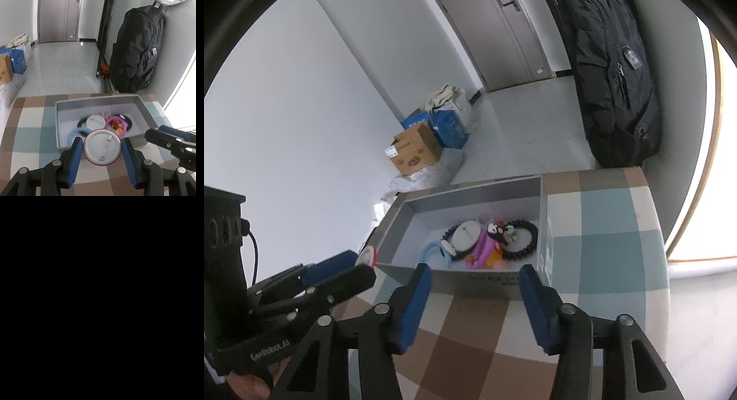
Say the depth of the spot at (46,36).
=> Around 1987mm.
What's farther from the viewpoint: the round pin badge @ (102,147) or the grey box @ (62,119)?
=> The grey box.
Tell me: the black backpack @ (137,52) or the checked tablecloth @ (30,127), which is nearer the camera?
=> The checked tablecloth.
Camera-to-spot at (89,89) range?
=> Around 1022mm.
What's the depth of the spot at (43,56) in this frame?
=> Around 1528mm.
Need to know how much deeper the spot at (121,29) is than the spot at (187,46).
=> Around 206mm.
checking depth order, the spot at (192,167) or the spot at (125,167) nearer the camera?
=> The spot at (192,167).
